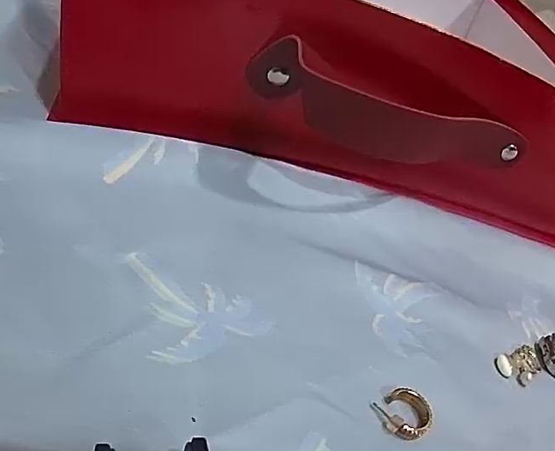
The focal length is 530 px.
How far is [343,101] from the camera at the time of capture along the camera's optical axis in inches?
7.98

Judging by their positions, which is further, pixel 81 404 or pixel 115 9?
pixel 115 9

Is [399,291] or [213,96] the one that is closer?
[399,291]

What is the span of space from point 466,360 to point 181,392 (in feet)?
0.38

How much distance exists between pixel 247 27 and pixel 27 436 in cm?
17.5

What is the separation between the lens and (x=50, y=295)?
153 mm

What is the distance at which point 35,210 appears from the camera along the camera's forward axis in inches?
7.09

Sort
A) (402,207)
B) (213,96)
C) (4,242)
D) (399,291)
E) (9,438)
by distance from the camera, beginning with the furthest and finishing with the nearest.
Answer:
1. (402,207)
2. (213,96)
3. (399,291)
4. (4,242)
5. (9,438)

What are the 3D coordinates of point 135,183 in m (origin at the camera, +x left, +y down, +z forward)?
(0.056, -0.018, 0.208)

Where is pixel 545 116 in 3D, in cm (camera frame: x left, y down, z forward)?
(-14.1, -6.1, 24.6)

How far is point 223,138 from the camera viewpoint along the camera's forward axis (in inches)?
9.85

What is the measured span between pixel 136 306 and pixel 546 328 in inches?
7.70

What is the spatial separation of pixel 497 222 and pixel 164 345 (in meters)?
0.22

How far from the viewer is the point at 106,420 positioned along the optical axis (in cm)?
12.6

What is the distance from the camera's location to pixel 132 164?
0.710 ft

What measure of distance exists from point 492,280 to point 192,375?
0.17 metres

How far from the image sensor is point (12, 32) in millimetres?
288

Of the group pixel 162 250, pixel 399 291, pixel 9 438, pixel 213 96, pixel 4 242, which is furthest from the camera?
pixel 213 96

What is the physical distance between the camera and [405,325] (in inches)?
7.78

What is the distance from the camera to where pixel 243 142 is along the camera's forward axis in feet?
0.83

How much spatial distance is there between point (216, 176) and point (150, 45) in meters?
0.06

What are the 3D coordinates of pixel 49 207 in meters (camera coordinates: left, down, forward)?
(0.084, -0.009, 0.184)

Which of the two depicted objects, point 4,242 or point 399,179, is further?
point 399,179
